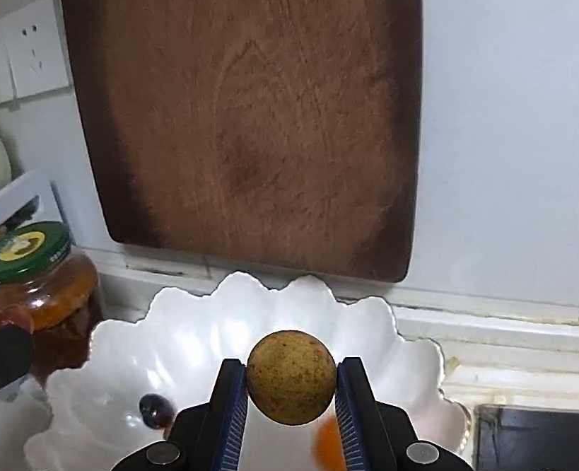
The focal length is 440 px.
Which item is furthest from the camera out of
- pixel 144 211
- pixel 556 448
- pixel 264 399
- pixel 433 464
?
pixel 144 211

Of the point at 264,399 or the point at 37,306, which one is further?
the point at 37,306

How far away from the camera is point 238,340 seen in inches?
14.22

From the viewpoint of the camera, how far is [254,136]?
0.289m

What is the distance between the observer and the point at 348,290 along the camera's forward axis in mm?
364

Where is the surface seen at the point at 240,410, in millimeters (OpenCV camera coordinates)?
(-12, 43, 102)

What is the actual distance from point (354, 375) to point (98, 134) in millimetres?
307

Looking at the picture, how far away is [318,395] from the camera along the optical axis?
111 mm

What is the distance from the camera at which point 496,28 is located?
22.8 cm

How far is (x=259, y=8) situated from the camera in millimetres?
242

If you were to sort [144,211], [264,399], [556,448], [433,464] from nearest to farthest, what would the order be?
[433,464] < [264,399] < [556,448] < [144,211]

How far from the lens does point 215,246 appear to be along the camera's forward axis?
347mm

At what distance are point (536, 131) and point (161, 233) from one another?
301 millimetres

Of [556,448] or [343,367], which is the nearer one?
[343,367]

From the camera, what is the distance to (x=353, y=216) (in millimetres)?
291

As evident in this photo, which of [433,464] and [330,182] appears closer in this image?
[433,464]

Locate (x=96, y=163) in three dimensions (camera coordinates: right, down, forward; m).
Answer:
(-0.166, -0.063, 0.347)

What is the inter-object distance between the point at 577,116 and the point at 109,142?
35.0 cm

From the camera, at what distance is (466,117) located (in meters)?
0.265

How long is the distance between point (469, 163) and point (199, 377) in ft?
0.877

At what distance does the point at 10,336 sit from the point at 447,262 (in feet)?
0.979

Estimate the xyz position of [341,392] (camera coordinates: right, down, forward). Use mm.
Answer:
(14, 41, 109)

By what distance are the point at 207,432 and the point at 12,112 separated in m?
0.453
